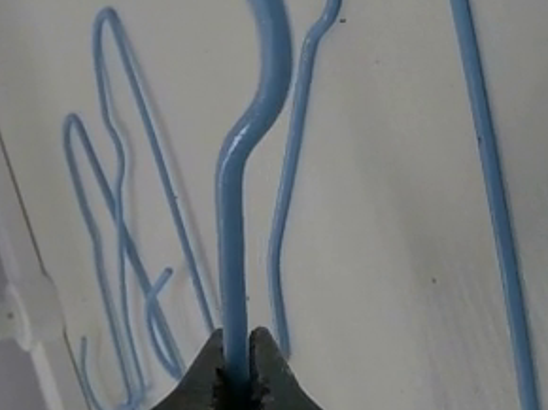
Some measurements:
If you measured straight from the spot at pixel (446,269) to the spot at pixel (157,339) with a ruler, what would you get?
23.0 centimetres
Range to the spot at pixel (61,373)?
55.8 centimetres
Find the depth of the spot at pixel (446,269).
20.0 centimetres
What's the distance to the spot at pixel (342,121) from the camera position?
22.5 centimetres
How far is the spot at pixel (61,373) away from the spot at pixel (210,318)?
27.6 centimetres
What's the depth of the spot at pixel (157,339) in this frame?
39.5 centimetres
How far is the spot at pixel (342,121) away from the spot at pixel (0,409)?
64.4 centimetres
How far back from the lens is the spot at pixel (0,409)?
74.3 centimetres
